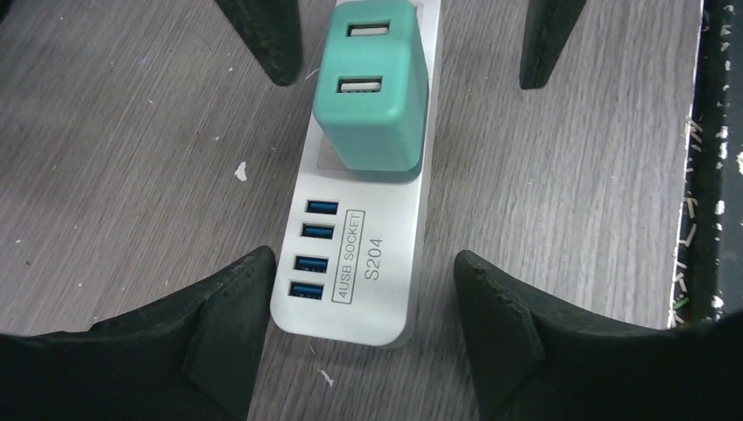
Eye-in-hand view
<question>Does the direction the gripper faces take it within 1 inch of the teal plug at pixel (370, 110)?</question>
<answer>No.</answer>
